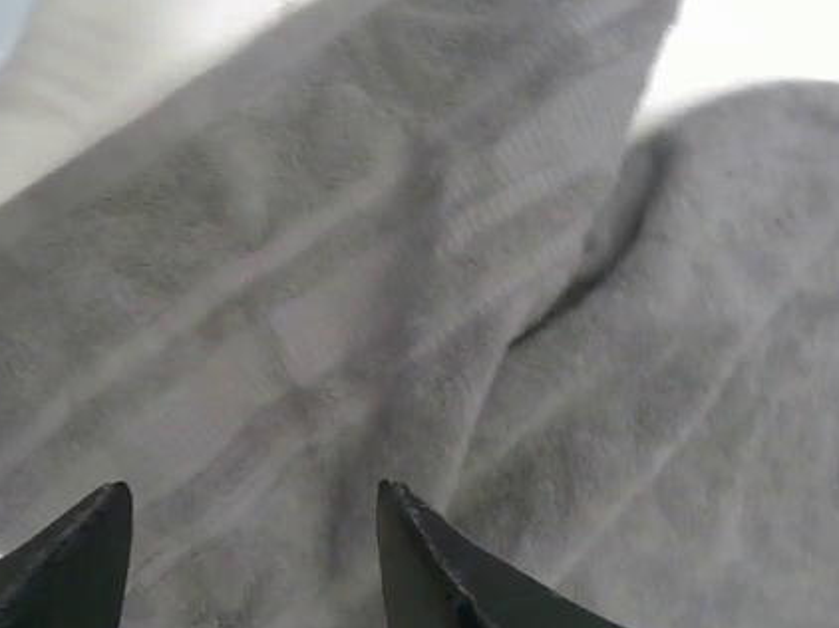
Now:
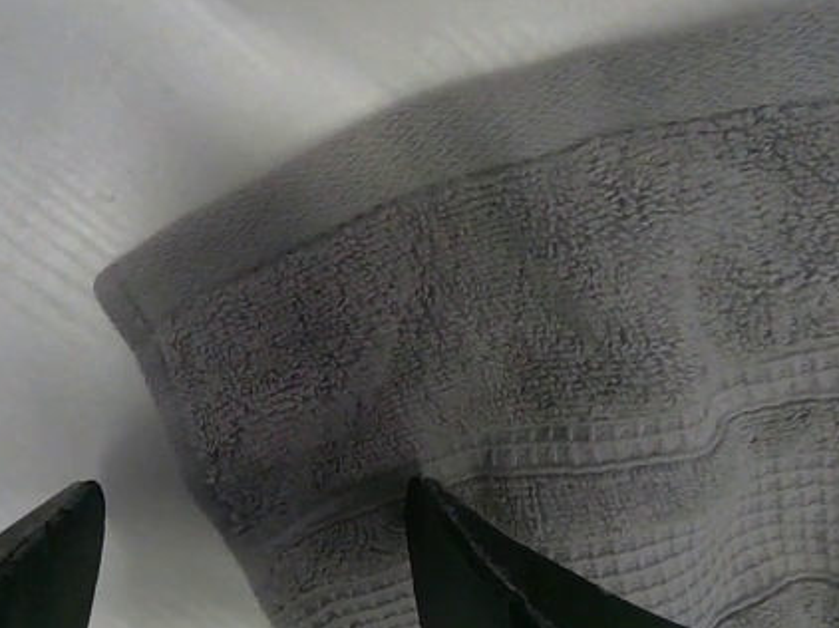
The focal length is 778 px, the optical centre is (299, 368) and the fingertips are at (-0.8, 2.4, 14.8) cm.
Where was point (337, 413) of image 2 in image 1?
out of view
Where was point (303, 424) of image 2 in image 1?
out of view
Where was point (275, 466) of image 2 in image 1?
out of view
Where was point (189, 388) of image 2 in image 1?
out of view
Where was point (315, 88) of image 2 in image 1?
out of view
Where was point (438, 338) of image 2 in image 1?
[12, 349]
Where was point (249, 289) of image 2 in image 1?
out of view
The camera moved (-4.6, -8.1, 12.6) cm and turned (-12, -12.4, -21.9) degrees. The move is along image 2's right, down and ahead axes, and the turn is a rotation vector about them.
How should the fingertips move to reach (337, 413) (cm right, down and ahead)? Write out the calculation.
Match in image 1: out of view, so can't triangulate
Depth ≈ 14.7 cm
Right of the camera = (x - centre x) * depth / focal length = (337 - 299) * 14.7 / 778 = 0.7 cm
Down from the camera = (y - centre y) * depth / focal length = (413 - 368) * 14.7 / 778 = 0.9 cm
From the fingertips = (right, down, depth) - fingertips = (0.7, 0.9, 14.7) - (-0.8, 2.4, 14.8) = (1.5, -1.5, -0.1) cm
Between the fingers? maybe
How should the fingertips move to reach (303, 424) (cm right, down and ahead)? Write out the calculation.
Match in image 1: out of view, so can't triangulate
Depth ≈ 14.8 cm
Right of the camera = (x - centre x) * depth / focal length = (303 - 299) * 14.8 / 778 = 0.1 cm
Down from the camera = (y - centre y) * depth / focal length = (424 - 368) * 14.8 / 778 = 1.1 cm
From the fingertips = (right, down, depth) - fingertips = (0.1, 1.1, 14.8) - (-0.8, 2.4, 14.8) = (0.9, -1.3, 0.0) cm
Between the fingers? maybe
